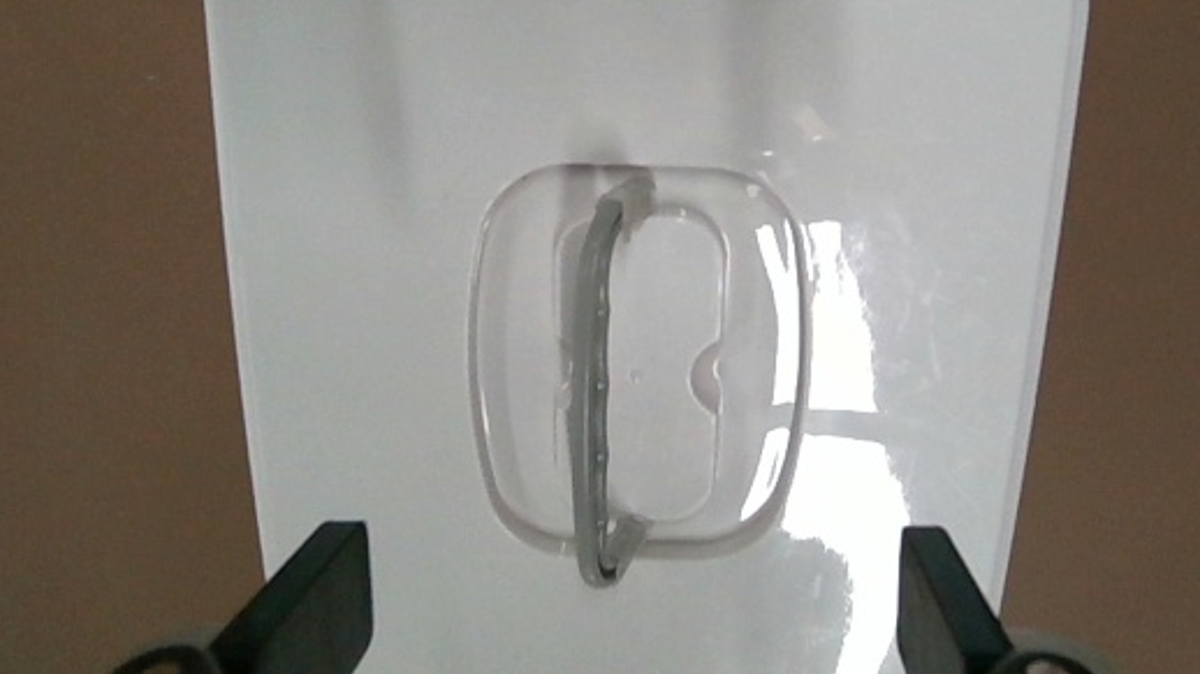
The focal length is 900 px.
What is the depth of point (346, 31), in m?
0.235
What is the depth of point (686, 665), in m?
0.288
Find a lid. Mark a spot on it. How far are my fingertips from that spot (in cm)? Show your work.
Where the fingertips would meet: pixel (634, 573), depth ≈ 16.4 cm
Lid: pixel (645, 191), depth ≈ 24.7 cm
Forward = object depth - fingertip depth = 24.7 - 16.4 = 8.3 cm
Right of the fingertips ≈ -0.2 cm
Down from the fingertips ≈ -7.4 cm
Total distance = √(forward² + right² + down²) = √(8.3² + (-0.2)² + (-7.4)²) = 11.1 cm
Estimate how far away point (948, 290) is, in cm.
25.5
